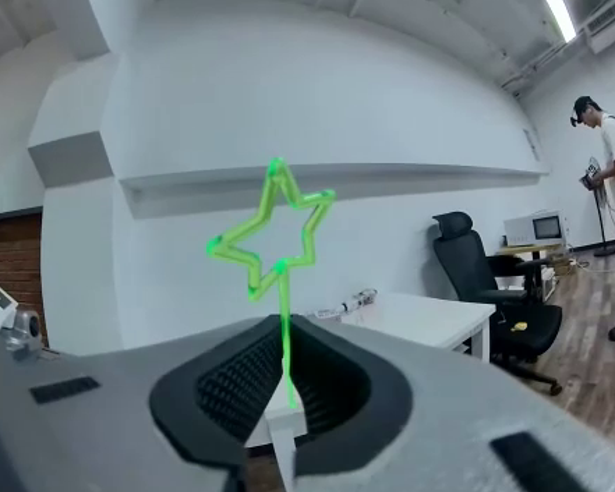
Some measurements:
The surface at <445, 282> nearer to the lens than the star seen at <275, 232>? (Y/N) N
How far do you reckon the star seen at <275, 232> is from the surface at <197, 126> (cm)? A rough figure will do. 67
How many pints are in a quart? There are two pints in a quart.
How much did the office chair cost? I can't tell the chair's price from a photo.
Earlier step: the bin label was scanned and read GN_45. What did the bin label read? GN_45
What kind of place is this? It is an indoor room with white walls and a wood-look floor.
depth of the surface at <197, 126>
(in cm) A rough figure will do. 83
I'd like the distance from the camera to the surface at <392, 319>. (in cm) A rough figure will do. 82
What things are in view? I can see a green star-shaped wand, gripper jaws, a white table, a black office chair, a microwave and a person.
